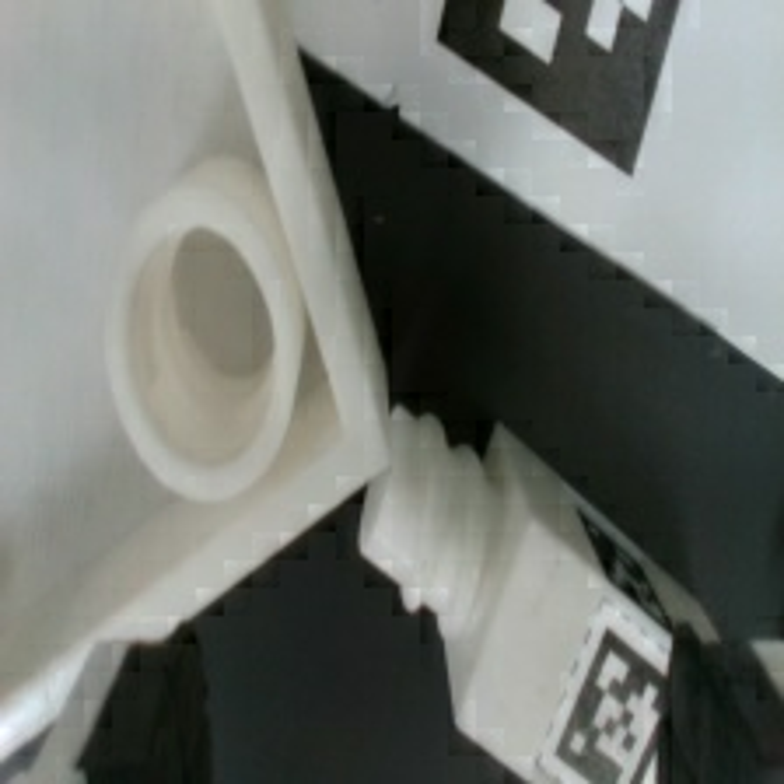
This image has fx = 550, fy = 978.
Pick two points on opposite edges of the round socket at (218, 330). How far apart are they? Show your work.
Physical span ≈ 3.4 cm
Edges: (106, 330), (302, 330)
Span in pixels = 302 − 106 = 196 px
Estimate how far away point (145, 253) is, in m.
0.097
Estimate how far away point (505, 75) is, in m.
0.122
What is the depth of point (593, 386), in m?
0.137
